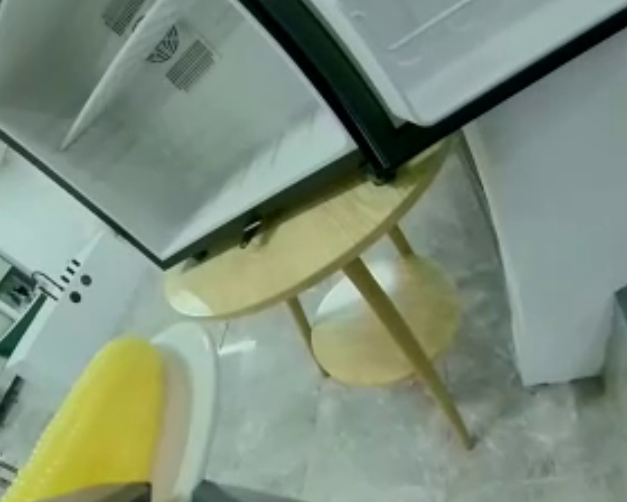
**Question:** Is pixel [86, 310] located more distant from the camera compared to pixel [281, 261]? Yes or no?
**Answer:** yes

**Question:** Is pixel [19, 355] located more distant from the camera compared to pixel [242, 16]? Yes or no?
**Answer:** yes

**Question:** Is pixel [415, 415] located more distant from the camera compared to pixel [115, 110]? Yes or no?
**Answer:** yes

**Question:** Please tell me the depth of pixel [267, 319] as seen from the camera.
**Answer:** 1513 millimetres

